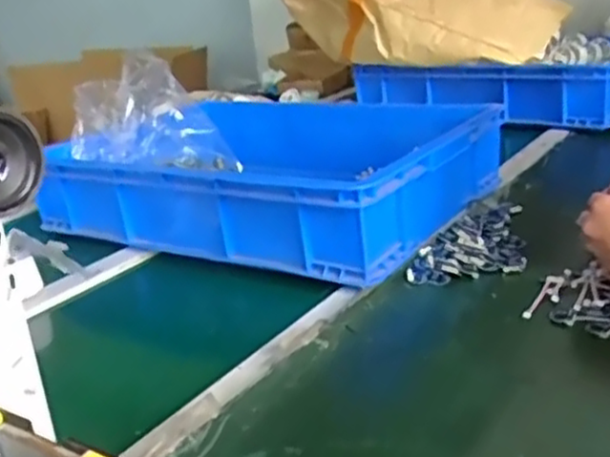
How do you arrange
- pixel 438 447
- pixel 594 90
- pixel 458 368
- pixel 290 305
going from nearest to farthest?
pixel 438 447 → pixel 458 368 → pixel 290 305 → pixel 594 90

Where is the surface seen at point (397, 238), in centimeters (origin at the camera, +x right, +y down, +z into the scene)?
(10.3, 1.2, 77.2)

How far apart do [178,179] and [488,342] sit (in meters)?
0.41

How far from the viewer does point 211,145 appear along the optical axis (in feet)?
3.61

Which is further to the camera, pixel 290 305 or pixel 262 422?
pixel 290 305

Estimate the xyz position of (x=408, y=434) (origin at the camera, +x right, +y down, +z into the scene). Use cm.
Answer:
(7.7, 15.3, 51.5)

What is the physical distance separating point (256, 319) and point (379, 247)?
0.21 metres

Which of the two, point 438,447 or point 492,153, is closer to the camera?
point 438,447

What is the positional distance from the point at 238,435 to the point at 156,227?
439 mm

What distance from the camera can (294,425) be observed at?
0.54 meters

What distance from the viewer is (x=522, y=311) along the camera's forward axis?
2.241 feet

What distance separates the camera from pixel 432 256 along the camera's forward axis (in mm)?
791

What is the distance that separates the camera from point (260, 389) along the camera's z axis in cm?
57.2

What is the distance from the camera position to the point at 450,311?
68.6cm

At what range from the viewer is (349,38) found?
5.010ft

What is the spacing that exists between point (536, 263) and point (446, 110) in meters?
0.32

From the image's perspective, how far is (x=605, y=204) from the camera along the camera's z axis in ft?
2.16

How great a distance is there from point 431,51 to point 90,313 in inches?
33.60

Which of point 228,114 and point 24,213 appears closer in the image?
point 24,213

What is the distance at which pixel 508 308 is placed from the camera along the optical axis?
686mm

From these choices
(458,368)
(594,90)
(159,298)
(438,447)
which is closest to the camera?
(438,447)

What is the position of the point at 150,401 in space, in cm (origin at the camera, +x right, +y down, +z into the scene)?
(-22.6, 25.3, 102.0)

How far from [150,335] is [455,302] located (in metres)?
0.46
